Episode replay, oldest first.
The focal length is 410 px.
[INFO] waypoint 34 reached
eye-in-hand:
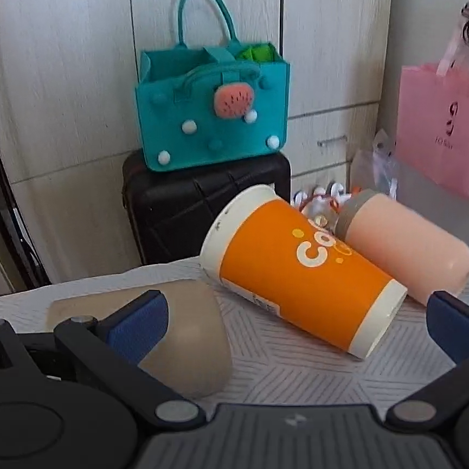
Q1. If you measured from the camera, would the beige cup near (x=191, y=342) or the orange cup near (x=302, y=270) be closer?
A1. The beige cup.

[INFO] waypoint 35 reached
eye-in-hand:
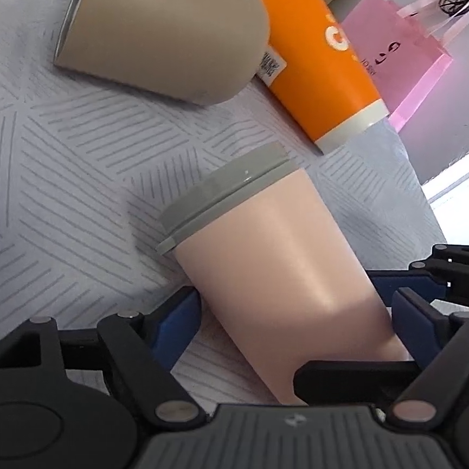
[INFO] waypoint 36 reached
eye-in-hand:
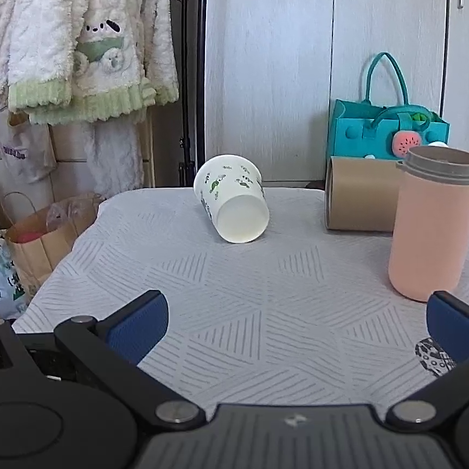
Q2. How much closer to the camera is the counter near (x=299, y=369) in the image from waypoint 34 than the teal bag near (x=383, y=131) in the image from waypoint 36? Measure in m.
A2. 0.66 metres.

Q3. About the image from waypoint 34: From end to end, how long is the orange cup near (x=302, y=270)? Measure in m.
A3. 0.14 metres.

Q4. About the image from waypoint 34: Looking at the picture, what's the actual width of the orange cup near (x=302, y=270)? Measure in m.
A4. 0.07 metres.

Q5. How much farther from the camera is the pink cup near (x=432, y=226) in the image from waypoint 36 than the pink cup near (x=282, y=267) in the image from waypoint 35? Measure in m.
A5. 0.14 metres.

